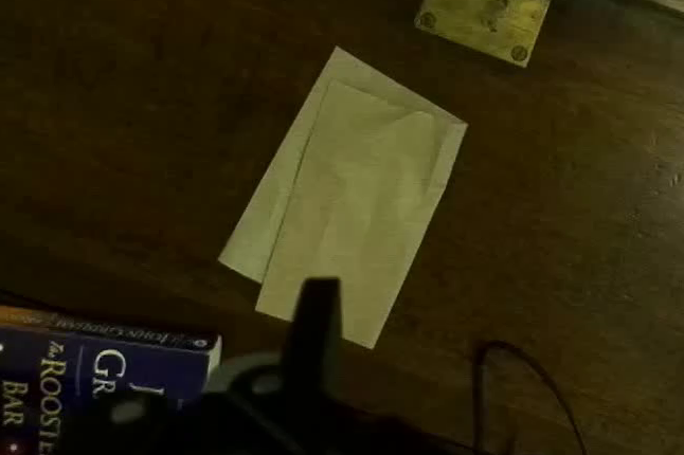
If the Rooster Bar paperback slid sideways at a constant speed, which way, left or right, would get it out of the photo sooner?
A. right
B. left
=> B. left
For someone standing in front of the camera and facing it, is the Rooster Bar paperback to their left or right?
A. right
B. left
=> A. right
